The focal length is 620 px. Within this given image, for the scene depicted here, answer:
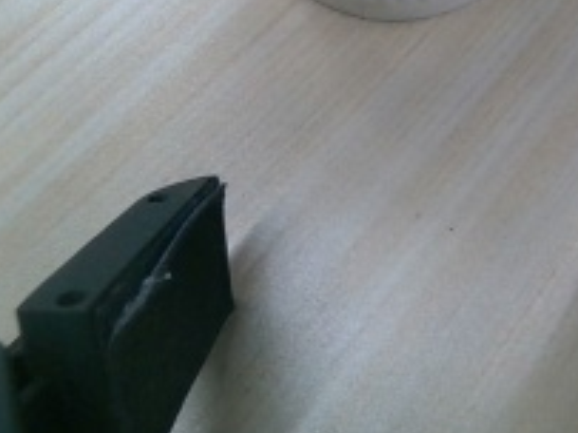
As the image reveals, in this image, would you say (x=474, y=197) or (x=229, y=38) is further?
(x=229, y=38)

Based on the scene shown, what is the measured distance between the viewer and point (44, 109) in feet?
0.43

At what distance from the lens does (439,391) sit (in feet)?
0.32

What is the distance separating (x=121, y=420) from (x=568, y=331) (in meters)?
0.07

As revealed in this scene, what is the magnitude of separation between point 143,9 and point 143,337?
3.48 inches

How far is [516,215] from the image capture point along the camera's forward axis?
106mm

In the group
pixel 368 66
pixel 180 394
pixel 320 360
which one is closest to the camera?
pixel 180 394

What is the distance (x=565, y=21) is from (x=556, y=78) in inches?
0.59

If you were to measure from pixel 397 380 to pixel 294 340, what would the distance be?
0.02 metres

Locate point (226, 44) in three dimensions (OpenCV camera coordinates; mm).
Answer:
(-13, -36, 130)

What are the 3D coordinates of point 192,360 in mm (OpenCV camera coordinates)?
(-12, 18, 84)

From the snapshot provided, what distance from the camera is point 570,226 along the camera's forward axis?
0.338 feet

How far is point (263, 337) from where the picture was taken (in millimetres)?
106

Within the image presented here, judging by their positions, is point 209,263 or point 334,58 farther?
point 334,58

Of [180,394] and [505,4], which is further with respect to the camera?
[505,4]

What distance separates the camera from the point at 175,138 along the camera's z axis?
123 mm

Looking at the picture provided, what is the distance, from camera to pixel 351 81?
0.12 metres

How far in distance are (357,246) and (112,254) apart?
0.154 ft

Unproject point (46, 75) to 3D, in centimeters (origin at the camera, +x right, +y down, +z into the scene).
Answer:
(-4.8, -2.9, 13.4)

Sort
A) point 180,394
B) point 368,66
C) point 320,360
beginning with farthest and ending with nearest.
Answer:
1. point 368,66
2. point 320,360
3. point 180,394

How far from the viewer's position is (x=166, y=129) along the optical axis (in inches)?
4.90

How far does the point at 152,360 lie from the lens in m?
0.07

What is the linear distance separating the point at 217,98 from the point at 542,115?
0.06m
